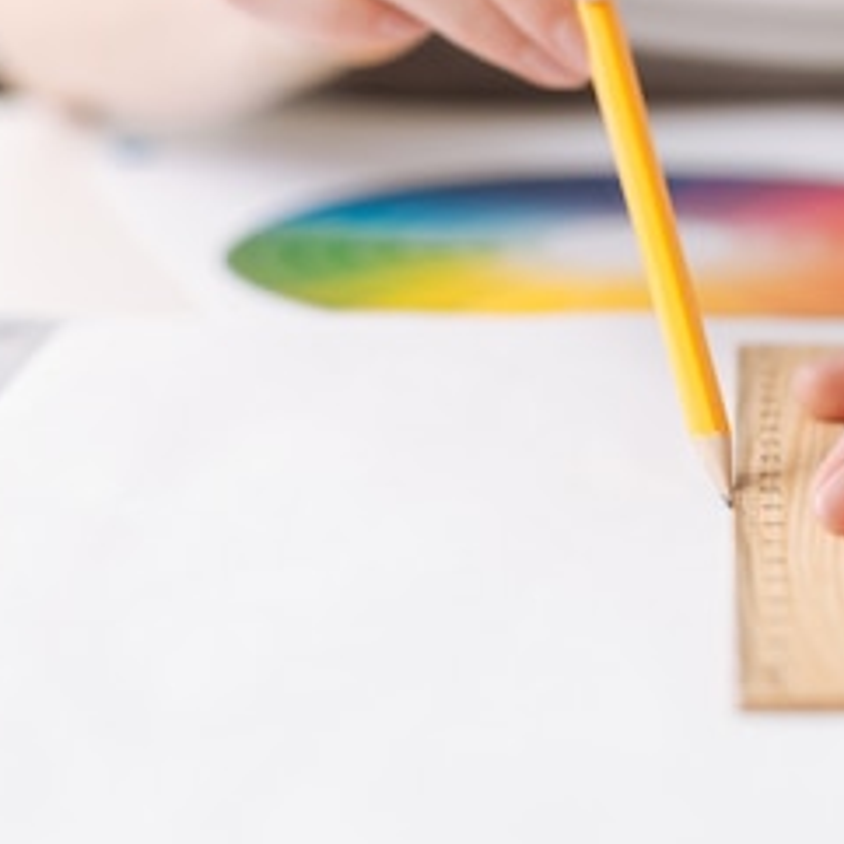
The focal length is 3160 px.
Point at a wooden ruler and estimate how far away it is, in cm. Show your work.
Location: (803, 562)
Opposite edges: (751, 348), (838, 705)
Apparent span = √((838 − 751)² + (705 − 348)²) = 367 px
Actual span ≈ 6.7 cm
Distance = focal length × actual span / apparent span = 3160 × 6.7 / 367 = 57.7 cm
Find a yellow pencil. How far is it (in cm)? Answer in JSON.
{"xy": [642, 169], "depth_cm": 64.4}
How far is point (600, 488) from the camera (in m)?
0.619
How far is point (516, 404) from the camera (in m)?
0.659
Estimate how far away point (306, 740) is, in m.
0.530
